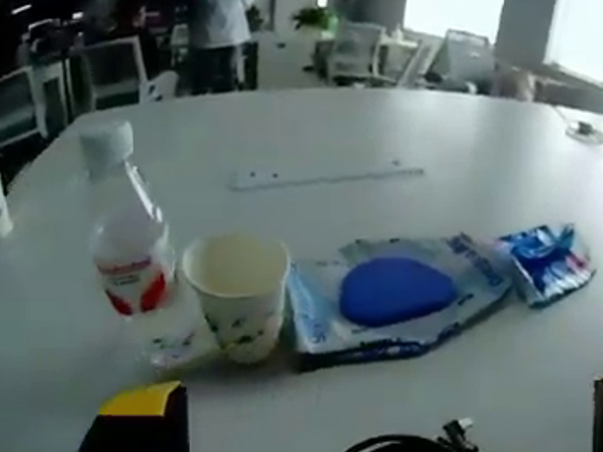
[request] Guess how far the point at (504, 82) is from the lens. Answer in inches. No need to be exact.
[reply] 74 inches.
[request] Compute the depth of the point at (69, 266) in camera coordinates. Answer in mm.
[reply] 353 millimetres.
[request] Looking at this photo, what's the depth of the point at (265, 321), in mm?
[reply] 233 millimetres.
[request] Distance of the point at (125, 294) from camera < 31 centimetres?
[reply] Yes
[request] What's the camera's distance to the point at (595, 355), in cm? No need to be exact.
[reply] Looks like 23 centimetres.
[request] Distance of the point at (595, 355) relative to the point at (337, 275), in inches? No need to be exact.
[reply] Somewhere around 10 inches.
